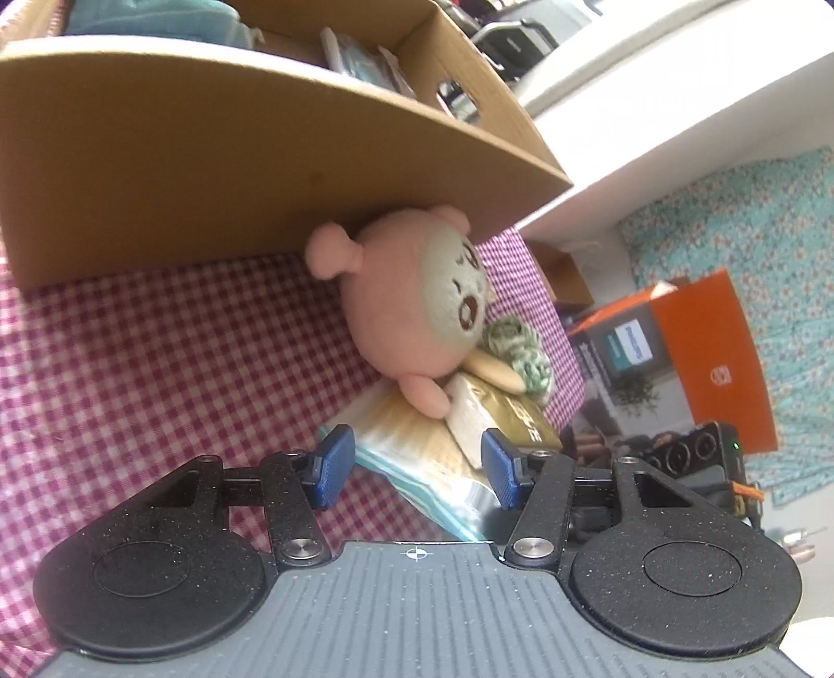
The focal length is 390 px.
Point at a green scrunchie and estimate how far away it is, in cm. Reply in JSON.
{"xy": [515, 349], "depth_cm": 28.1}
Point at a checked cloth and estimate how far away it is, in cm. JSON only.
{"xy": [156, 355], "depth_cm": 14.3}
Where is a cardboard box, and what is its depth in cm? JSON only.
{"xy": [208, 156], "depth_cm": 10.6}
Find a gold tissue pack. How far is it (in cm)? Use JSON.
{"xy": [500, 417], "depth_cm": 21.4}
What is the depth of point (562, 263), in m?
1.320
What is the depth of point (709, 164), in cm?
96.2
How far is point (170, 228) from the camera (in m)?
0.131
